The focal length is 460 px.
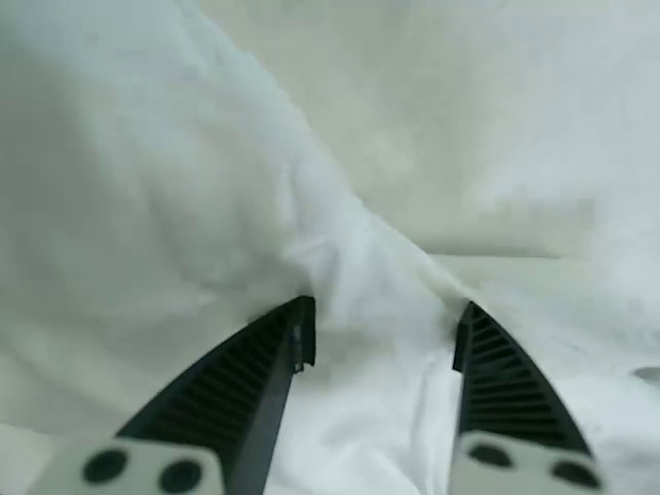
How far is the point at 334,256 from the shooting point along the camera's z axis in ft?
0.419

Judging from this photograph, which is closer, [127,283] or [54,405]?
[127,283]

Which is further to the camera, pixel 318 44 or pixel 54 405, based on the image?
pixel 54 405

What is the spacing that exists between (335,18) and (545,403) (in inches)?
3.62

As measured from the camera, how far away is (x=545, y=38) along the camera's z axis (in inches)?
4.03

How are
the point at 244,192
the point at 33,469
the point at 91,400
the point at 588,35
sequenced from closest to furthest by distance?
the point at 588,35 < the point at 244,192 < the point at 91,400 < the point at 33,469

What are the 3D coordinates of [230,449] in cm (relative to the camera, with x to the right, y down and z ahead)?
(-1.9, 3.5, 8.2)

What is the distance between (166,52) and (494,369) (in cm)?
10.4

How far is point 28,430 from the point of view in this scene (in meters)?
0.193

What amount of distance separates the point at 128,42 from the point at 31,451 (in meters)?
0.184

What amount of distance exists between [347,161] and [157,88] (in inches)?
1.96

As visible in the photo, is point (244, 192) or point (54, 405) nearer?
point (244, 192)

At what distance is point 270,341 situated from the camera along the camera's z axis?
113mm

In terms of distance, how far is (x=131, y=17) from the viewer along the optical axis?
106 millimetres

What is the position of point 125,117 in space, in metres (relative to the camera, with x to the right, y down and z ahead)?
(-0.055, -0.033, 0.118)

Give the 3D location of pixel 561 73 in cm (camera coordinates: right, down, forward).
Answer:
(5.0, -3.9, 10.6)

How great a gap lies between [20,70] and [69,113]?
1.5 cm

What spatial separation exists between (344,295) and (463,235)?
1.46 inches

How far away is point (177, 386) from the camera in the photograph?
96 mm

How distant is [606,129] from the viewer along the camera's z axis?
4.36 inches

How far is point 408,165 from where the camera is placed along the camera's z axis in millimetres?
119

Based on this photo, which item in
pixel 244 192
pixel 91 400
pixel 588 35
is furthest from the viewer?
pixel 91 400

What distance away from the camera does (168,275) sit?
141 millimetres
